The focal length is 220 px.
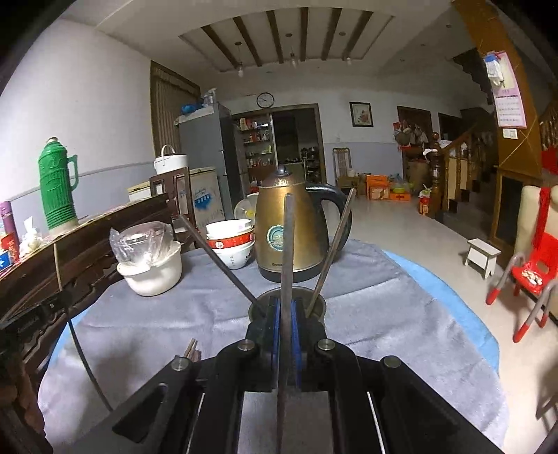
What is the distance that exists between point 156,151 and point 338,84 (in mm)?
3804

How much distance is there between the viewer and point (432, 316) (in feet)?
0.883

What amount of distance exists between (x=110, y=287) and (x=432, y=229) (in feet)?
9.416

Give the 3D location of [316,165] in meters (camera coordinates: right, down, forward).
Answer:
(0.783, -1.827, 4.586)

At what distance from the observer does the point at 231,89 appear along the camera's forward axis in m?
3.597

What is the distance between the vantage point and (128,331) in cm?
31.8

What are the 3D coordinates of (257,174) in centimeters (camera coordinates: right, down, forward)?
(-51.4, -148.7, 427.6)

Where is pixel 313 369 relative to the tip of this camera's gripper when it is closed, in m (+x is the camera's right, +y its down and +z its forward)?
(0.011, 0.010, -0.057)

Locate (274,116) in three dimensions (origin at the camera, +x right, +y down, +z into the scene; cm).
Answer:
(-16.1, -286.7, 410.6)

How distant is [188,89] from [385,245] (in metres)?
3.719

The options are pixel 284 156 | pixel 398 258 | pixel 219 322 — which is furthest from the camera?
pixel 284 156

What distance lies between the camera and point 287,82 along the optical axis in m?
3.537

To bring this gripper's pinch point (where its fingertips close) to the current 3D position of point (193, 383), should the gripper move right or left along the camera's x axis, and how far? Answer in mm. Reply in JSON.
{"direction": "left", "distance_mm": 33}

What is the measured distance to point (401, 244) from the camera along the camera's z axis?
189.1cm

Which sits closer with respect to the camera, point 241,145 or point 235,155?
point 235,155

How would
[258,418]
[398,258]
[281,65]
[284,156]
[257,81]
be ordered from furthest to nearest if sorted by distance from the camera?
[284,156] → [257,81] → [281,65] → [398,258] → [258,418]

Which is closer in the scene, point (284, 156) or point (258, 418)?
point (258, 418)

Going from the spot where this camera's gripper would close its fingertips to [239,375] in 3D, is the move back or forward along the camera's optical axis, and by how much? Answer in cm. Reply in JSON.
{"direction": "back", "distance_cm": 6.6}

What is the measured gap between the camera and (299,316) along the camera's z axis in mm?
101

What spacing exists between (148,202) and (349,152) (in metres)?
4.241

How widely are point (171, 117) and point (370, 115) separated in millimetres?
3850

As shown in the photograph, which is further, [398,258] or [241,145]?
[241,145]

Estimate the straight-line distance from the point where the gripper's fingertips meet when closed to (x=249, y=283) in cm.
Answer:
34.1

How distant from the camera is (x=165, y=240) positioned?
447 mm

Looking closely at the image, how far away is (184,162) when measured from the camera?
5.439 feet

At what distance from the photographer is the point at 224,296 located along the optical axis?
1.379 ft

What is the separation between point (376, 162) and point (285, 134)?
208.7cm
